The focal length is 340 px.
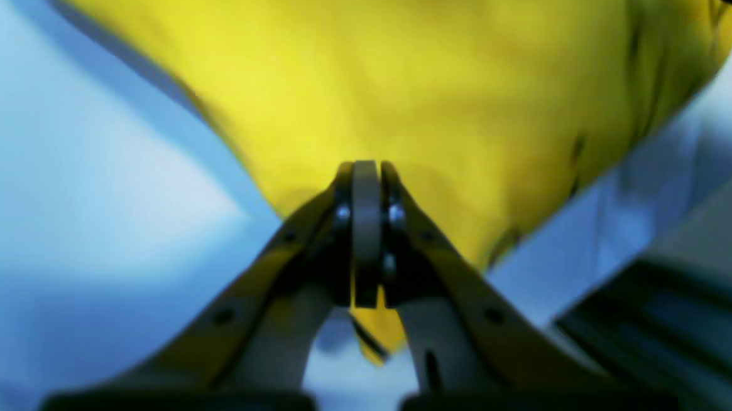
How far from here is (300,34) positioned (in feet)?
0.446

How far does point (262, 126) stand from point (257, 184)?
0.079ft

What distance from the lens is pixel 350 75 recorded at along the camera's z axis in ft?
0.458

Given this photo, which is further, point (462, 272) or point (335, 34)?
point (335, 34)

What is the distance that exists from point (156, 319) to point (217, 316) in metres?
0.111

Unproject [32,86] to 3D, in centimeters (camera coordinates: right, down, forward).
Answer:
(-13.9, -5.0, 13.8)

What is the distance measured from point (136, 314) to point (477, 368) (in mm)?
153

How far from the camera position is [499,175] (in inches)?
6.33

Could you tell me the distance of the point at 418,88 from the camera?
0.143m

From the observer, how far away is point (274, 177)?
14.3 centimetres

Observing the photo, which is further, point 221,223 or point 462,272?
point 221,223

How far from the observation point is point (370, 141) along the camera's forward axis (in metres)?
0.145

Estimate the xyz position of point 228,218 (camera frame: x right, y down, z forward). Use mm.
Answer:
(-58, 5, 144)

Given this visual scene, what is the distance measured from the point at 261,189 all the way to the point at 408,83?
76 mm

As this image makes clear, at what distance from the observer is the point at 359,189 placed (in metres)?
0.099

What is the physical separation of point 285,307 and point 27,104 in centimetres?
15.5

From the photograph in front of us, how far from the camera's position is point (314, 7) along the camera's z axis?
5.28 inches

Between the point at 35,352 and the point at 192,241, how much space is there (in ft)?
0.302

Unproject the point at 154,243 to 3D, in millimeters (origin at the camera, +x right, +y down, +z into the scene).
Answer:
(-91, 16, 145)

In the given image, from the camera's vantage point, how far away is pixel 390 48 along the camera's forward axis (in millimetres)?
138

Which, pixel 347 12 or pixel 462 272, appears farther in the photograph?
pixel 347 12
